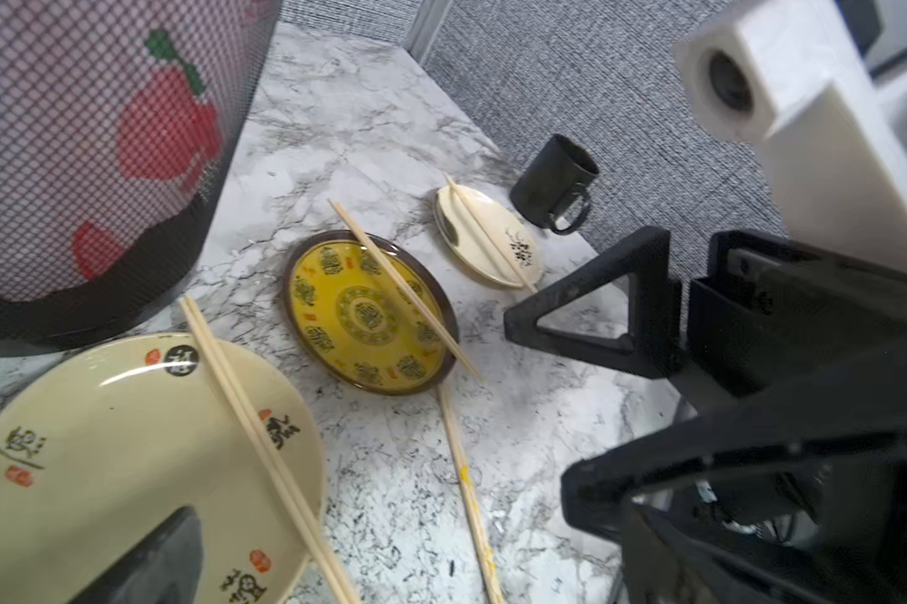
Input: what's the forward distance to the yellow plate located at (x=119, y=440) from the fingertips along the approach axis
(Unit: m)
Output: 0.091 metres.
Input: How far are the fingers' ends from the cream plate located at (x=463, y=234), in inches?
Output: 15.8 inches.
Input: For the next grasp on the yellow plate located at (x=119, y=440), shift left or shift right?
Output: Left.
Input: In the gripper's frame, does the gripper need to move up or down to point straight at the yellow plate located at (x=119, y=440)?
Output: Down.
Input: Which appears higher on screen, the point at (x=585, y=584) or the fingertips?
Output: The fingertips.
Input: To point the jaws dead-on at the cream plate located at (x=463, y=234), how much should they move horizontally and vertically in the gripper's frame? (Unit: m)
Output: Right: 0.067 metres, down: 0.078 metres.
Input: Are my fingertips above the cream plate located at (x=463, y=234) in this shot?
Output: No.
